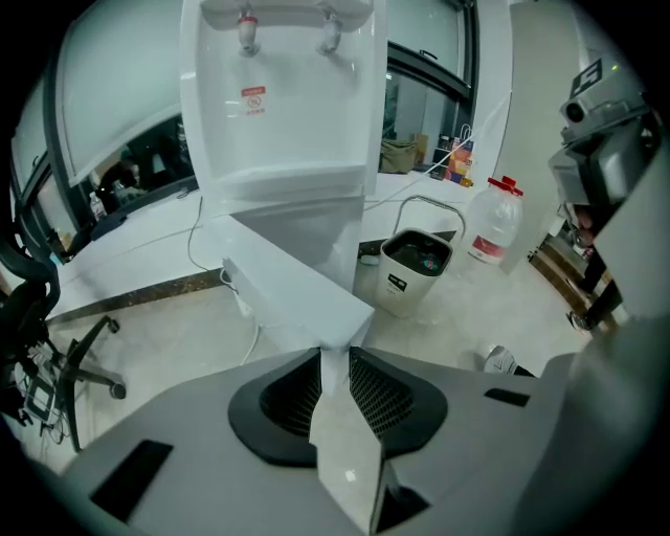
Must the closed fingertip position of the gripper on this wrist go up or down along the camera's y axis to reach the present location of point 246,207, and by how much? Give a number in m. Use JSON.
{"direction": "up", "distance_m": 0.146}

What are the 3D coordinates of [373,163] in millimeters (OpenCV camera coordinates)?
(70, -182, 246)

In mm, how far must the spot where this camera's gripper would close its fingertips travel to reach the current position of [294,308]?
43

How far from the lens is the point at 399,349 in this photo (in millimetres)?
463

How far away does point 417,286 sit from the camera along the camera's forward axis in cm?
41.6

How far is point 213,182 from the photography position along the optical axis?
0.183 metres

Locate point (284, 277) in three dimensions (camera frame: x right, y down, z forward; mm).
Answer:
(-41, 9, 128)

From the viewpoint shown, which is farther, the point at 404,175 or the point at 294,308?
the point at 404,175

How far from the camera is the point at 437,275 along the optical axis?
15.00 inches

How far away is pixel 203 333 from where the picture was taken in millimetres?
458

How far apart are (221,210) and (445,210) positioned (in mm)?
1019

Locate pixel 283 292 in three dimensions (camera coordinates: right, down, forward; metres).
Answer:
(-0.039, 0.020, 0.120)

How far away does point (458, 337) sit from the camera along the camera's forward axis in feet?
1.553

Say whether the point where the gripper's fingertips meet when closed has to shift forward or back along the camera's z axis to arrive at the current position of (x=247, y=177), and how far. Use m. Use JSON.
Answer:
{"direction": "forward", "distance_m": 0.078}

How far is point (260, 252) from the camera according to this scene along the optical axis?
5.64 inches

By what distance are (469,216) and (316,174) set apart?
0.732 m

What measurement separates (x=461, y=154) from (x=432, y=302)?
2.944 feet

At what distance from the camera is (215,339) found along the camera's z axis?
0.449 meters

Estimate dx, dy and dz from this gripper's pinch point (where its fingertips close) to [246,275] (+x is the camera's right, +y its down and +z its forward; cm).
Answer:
(-8.4, -4.6, 1.9)

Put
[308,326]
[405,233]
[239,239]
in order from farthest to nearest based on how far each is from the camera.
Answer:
[405,233], [239,239], [308,326]

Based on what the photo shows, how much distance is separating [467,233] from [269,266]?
0.832 m

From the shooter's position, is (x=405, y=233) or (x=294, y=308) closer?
(x=294, y=308)

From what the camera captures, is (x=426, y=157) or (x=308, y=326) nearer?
(x=308, y=326)

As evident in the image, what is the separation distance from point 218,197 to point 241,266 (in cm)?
15.3

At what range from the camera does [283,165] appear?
219mm

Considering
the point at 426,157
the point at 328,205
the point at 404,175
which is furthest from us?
the point at 426,157

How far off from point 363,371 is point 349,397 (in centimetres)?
40.5
